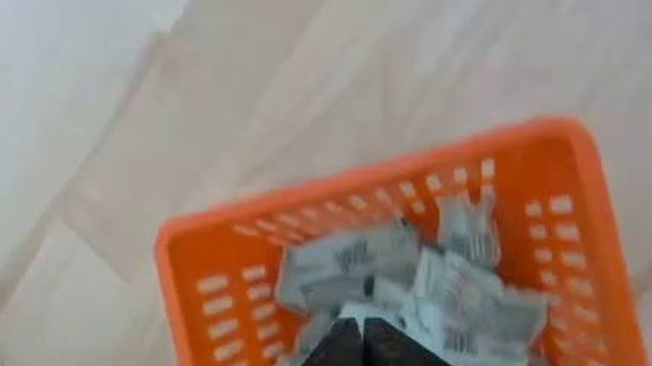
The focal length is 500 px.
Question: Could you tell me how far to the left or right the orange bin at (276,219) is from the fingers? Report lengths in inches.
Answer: 0.8 in left

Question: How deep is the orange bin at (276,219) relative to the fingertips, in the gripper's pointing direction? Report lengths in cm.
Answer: Roughly 4.2 cm

